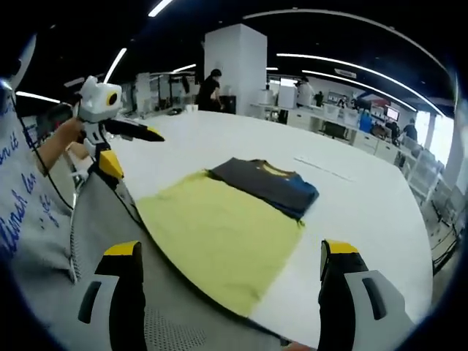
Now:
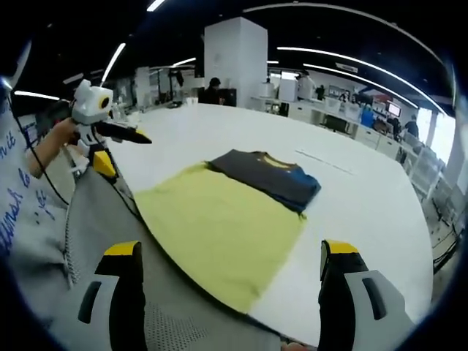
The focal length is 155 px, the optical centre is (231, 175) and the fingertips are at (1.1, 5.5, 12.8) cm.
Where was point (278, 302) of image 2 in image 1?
[278, 305]
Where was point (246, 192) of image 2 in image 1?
[245, 200]
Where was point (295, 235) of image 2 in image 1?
[293, 242]
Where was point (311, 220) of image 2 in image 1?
[309, 227]
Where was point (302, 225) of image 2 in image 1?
[300, 232]
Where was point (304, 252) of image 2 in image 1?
[302, 259]
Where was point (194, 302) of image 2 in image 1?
[194, 305]
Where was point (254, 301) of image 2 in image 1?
[255, 304]
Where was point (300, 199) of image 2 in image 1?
[298, 206]
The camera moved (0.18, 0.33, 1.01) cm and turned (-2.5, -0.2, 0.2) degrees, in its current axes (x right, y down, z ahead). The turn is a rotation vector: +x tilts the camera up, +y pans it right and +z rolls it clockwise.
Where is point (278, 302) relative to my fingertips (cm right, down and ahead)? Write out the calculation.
In image 1: (278, 305)
Lens distortion: too large to triangulate
Depth: about 16.8 cm
Right of the camera: about 7.1 cm
Down from the camera: about 19.2 cm
Offset = (right, down, depth) - fingertips = (7.1, 19.2, 16.8) - (1.1, 5.5, 12.8) = (6.0, 13.7, 4.0) cm
Is that point where the fingertips would close? no
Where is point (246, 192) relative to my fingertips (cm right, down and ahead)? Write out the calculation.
In image 1: (245, 200)
Lens distortion: small
With the camera's turn undone = (245, 200) rotated by (2.5, 0.2, -0.2) degrees = (246, 193)
Shift in y = 193 - 192 = 1 px, too small to triangulate
Depth: about 38.2 cm
Right of the camera = (x - centre x) * depth / focal length = (246 - 231) * 38.2 / 155 = 3.7 cm
Down from the camera = (y - centre y) * depth / focal length = (192 - 175) * 38.2 / 155 = 4.2 cm
Offset = (right, down, depth) - fingertips = (3.7, 4.2, 38.2) - (1.1, 5.5, 12.8) = (2.6, -1.3, 25.4) cm
Is that point where the fingertips would close? no
